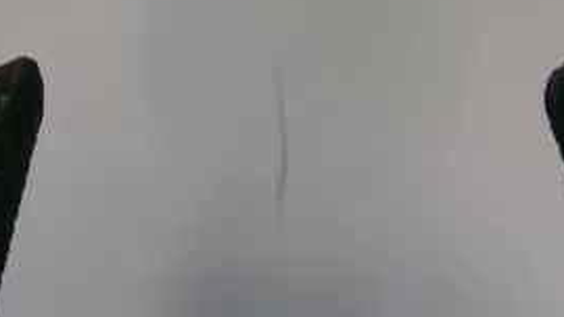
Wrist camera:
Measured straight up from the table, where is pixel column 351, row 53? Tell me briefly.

Measured up from the table, pixel column 351, row 53 is at 0.0 inches.

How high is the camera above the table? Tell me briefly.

The camera is 12.6 inches above the table.

